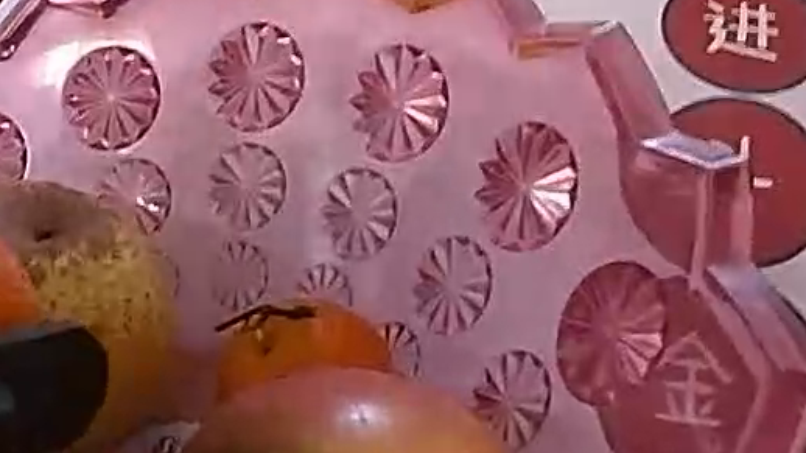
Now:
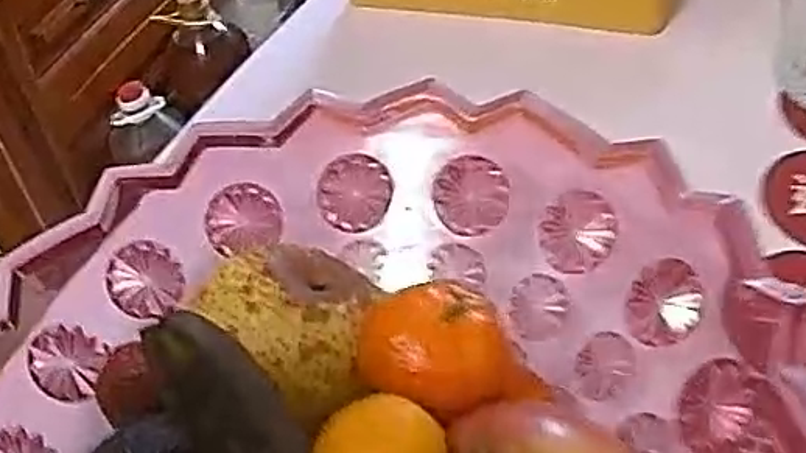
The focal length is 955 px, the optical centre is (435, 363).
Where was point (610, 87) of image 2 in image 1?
out of view
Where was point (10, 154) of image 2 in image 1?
out of view
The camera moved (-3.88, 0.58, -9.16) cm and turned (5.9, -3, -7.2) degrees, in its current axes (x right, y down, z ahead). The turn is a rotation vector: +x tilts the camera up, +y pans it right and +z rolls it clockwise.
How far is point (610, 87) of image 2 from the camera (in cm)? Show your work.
Same point in image 1: out of view, so can't triangulate
Estimated depth ≈ 44.5 cm
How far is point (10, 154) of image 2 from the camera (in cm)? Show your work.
Same point in image 1: out of view, so can't triangulate
Estimated depth ≈ 113.9 cm
